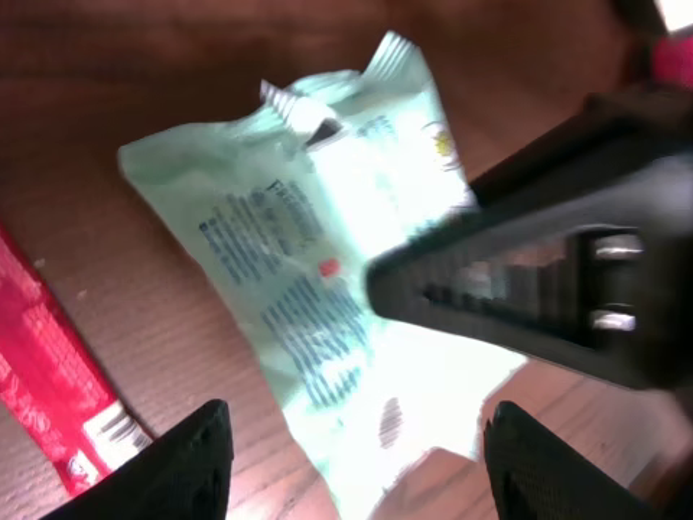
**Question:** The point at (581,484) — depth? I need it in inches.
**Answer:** 2.4 inches

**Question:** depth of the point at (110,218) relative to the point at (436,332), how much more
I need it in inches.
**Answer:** 1.7 inches

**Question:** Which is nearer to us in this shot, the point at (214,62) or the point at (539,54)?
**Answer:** the point at (214,62)

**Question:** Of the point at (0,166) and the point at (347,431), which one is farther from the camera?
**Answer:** the point at (0,166)

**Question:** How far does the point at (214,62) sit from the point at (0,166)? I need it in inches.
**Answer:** 3.6 inches

